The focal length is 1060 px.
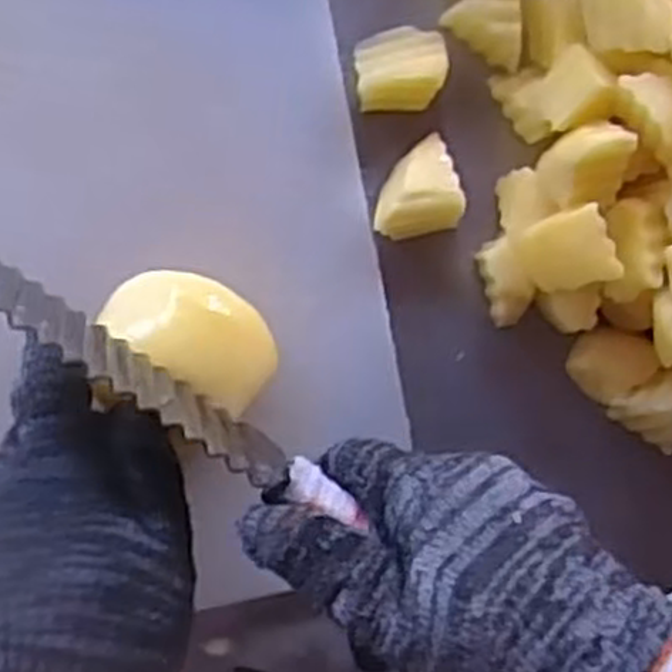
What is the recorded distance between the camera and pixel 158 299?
0.354m

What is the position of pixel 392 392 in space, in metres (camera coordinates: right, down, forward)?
(0.021, 0.021, 0.393)

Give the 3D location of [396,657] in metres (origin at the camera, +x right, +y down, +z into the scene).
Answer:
(0.017, 0.089, 0.300)

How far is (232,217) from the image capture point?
15.04 inches

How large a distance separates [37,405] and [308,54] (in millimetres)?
158

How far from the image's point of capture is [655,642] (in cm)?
29.8

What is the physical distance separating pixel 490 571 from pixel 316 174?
161 millimetres

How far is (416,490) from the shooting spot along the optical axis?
30.9 centimetres

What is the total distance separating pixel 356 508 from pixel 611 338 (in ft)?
0.442

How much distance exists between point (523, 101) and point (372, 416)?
12.9 centimetres

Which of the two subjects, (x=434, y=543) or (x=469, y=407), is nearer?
(x=434, y=543)

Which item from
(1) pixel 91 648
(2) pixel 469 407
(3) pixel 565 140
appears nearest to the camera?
(1) pixel 91 648

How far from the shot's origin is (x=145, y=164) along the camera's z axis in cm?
37.7

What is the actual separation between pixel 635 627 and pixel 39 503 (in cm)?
17.2

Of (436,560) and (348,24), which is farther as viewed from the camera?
(348,24)

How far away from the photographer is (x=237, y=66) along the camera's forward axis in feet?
1.244

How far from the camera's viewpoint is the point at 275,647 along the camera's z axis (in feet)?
1.327

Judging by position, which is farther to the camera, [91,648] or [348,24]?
[348,24]

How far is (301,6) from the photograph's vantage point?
0.383 meters

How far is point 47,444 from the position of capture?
0.319m

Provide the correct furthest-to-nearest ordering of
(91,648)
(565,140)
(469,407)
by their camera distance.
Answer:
(469,407)
(565,140)
(91,648)

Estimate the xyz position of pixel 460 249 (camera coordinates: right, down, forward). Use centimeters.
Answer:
(4.8, -3.3, 40.5)
